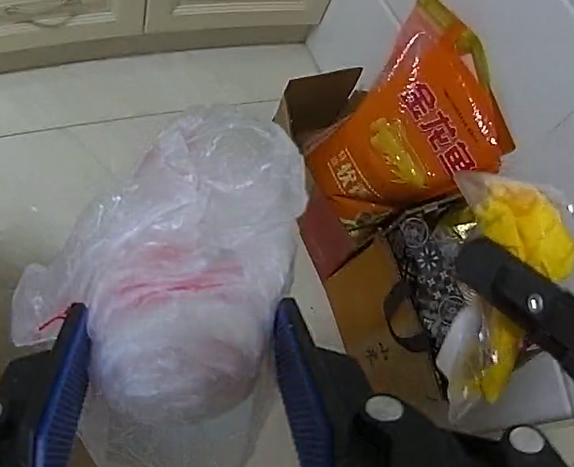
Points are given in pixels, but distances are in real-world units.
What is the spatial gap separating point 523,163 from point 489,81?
13.5 centimetres

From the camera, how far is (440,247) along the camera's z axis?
2.140 ft

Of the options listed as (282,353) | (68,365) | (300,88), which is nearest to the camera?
(68,365)

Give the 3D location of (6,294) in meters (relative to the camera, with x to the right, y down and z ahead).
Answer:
(-0.467, 0.112, 0.738)

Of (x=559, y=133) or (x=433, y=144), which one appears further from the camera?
(x=433, y=144)

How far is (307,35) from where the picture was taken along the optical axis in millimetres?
1135

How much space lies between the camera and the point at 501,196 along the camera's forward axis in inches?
6.73

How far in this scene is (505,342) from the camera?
0.17m

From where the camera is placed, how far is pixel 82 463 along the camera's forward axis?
0.68 metres

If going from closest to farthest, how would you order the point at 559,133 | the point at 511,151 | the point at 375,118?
the point at 559,133, the point at 511,151, the point at 375,118

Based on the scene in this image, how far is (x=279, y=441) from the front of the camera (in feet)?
2.63

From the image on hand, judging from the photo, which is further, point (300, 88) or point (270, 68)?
point (270, 68)

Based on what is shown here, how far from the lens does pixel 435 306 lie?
0.65 m

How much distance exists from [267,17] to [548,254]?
980 millimetres

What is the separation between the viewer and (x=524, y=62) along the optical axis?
63.3 cm

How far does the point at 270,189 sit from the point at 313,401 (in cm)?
5.0

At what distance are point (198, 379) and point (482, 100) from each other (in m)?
0.72

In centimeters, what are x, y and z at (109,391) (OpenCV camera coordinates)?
(-3.7, 3.5, 10.0)

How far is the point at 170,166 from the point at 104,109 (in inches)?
35.87

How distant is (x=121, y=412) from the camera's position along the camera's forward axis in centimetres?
10.2

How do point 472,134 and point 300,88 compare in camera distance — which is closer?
point 472,134

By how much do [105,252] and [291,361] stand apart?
1.81 inches

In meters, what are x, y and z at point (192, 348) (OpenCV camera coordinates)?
(-0.019, 0.024, 0.099)
